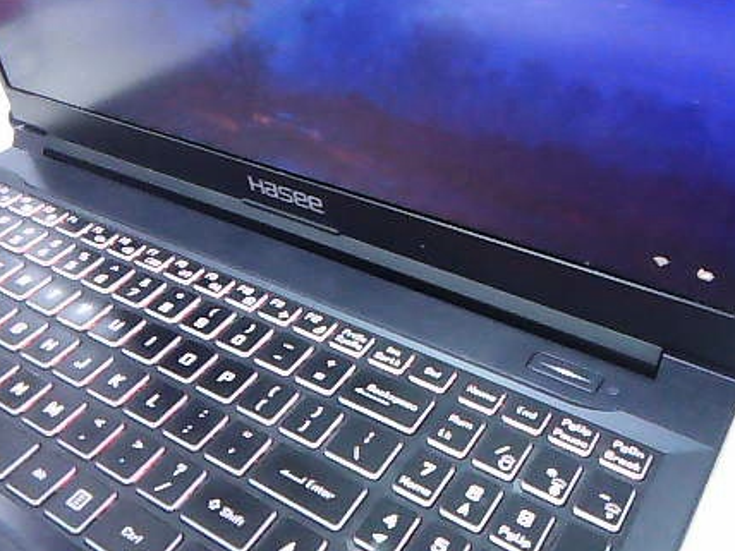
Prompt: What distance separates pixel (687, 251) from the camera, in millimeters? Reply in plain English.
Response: The camera sees pixel (687, 251) at a depth of 215 millimeters.

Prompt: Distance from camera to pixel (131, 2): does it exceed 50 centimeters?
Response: No.

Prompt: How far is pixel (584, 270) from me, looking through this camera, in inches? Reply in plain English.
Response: Pixel (584, 270) has a depth from the camera of 9.5 inches.

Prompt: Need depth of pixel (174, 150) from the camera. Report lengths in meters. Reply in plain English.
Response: From where the picture was taken, pixel (174, 150) is about 0.342 meters away.

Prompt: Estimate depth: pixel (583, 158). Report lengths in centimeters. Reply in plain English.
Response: The camera sees pixel (583, 158) at a depth of 21.9 centimeters.

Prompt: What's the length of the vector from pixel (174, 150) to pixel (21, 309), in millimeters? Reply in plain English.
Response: distance from pixel (174, 150) to pixel (21, 309) is roughly 88 millimeters

